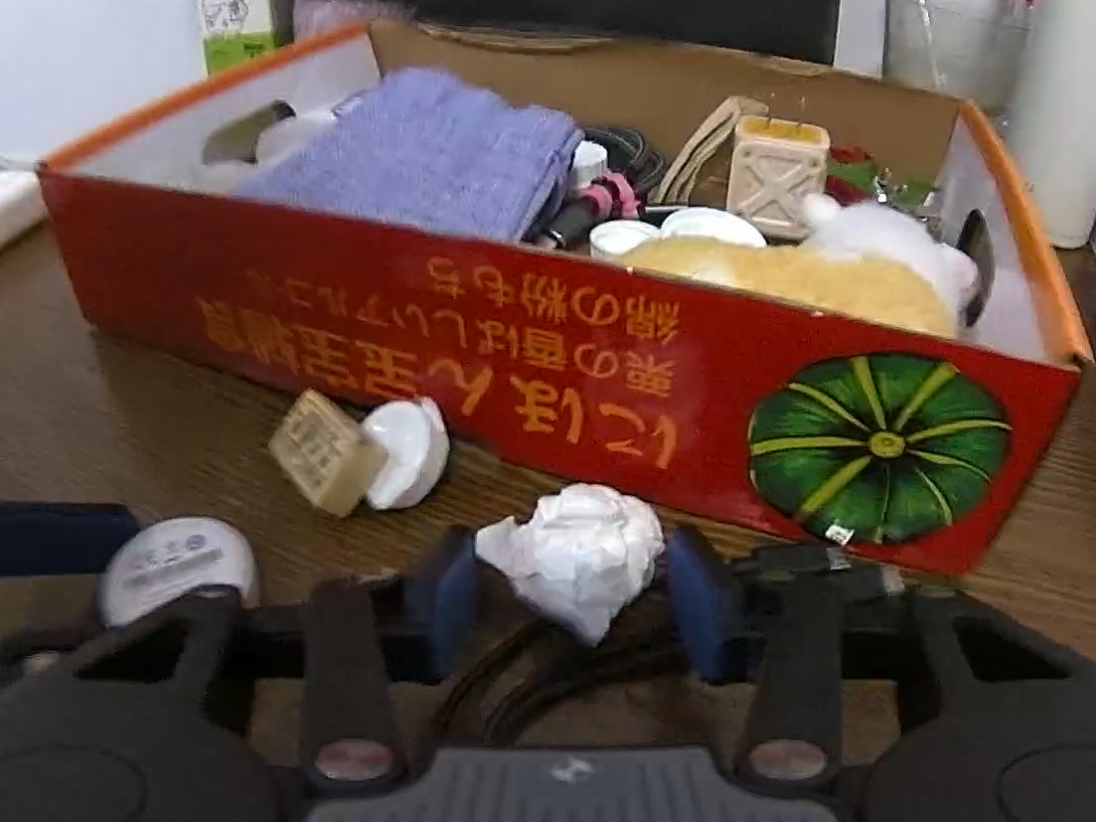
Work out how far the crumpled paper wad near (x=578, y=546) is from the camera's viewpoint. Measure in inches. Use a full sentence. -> Relative to the camera, the crumpled paper wad near (x=578, y=546) sits at a depth of 5.3 inches.
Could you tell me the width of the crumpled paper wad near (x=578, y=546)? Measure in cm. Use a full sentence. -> A gripper closing on the crumpled paper wad near (x=578, y=546) needs an opening of about 2.7 centimeters.
